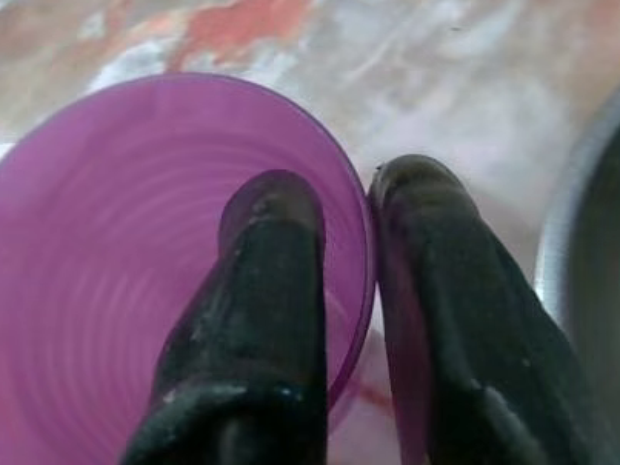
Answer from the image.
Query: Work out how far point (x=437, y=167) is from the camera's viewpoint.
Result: 100 millimeters
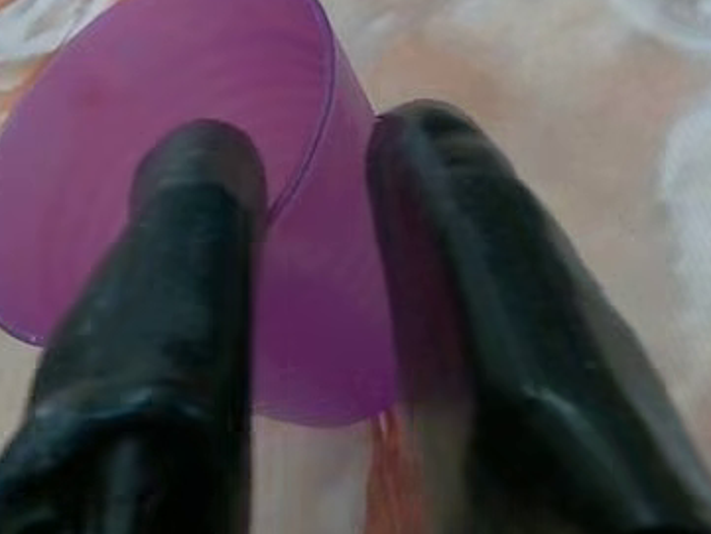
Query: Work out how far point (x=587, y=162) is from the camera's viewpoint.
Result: 188 millimeters
